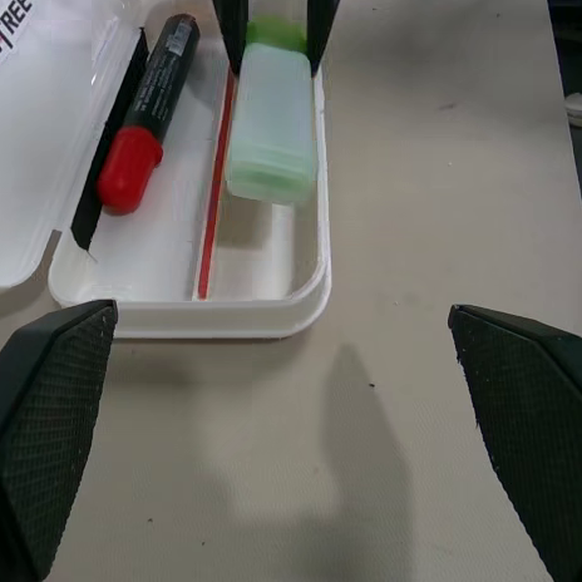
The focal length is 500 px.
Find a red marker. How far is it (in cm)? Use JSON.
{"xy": [136, 152], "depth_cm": 18.6}
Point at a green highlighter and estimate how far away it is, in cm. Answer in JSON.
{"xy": [270, 167], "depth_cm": 14.9}
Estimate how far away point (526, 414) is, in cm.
7.6
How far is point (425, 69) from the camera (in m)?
0.232
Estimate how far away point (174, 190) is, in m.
0.195
